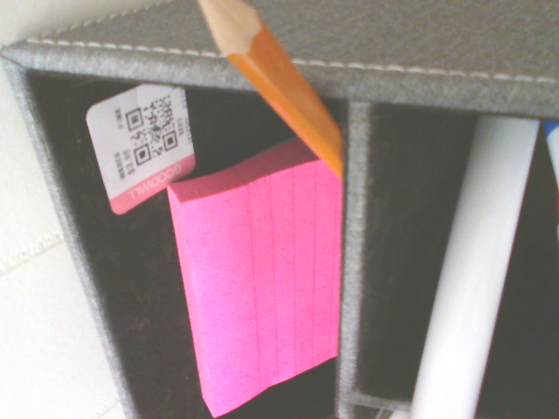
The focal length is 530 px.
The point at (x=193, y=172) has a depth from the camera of 17 cm.
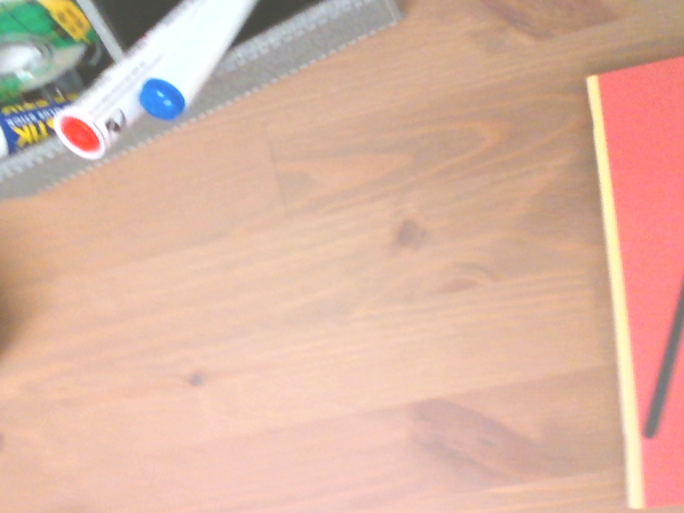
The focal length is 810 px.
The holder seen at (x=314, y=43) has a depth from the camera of 31 cm.
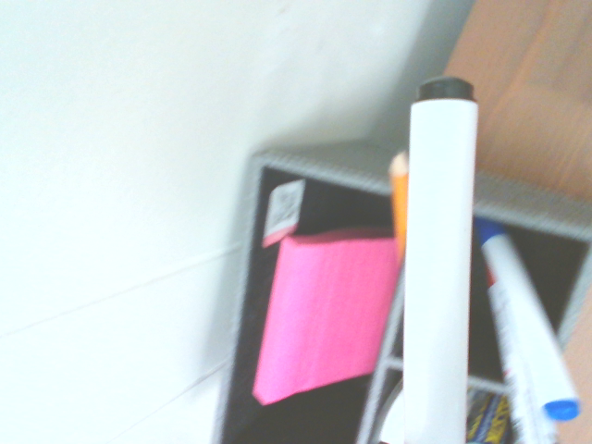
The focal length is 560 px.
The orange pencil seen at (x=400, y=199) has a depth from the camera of 23 cm.
